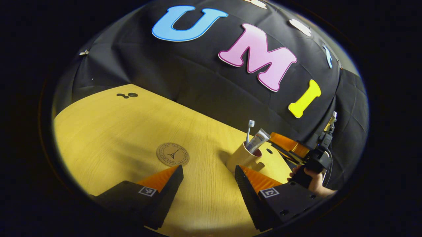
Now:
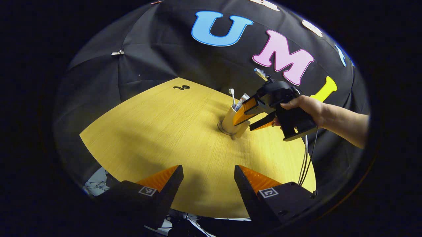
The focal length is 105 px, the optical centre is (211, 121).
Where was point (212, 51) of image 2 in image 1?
[170, 50]
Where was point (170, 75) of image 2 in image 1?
[123, 81]
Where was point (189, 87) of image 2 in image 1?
[137, 95]
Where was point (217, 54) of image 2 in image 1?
[175, 53]
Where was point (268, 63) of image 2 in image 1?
[239, 62]
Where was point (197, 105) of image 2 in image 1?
[136, 119]
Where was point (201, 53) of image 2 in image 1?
[158, 52]
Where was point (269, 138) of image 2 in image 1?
hidden
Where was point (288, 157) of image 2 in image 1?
hidden
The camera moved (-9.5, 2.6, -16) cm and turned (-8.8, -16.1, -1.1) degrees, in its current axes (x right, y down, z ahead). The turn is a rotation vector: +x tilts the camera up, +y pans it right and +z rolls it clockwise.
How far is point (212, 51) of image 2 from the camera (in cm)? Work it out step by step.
In image 1: (170, 50)
Lens distortion: too large to triangulate
Depth ≈ 50.1 cm
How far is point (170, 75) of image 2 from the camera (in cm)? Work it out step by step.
In image 1: (123, 81)
Lens distortion: too large to triangulate
Depth ≈ 66.9 cm
